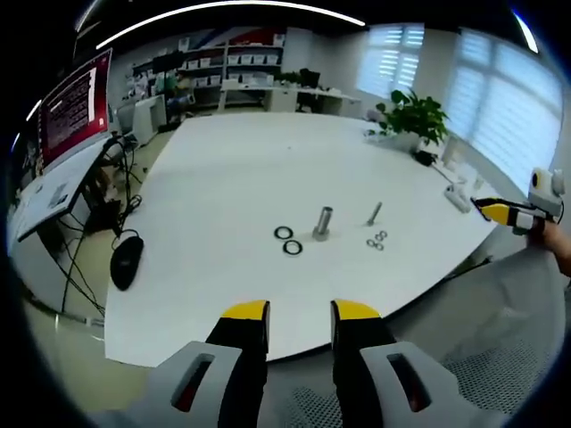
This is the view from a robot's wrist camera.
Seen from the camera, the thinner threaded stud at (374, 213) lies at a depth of 38.6 cm.
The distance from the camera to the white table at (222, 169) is 50.0 cm.
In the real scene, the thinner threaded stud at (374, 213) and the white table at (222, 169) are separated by 41.7 cm, point to point.
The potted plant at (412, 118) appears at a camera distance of 73.0 cm.
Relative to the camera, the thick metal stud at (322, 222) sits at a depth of 33.7 cm.
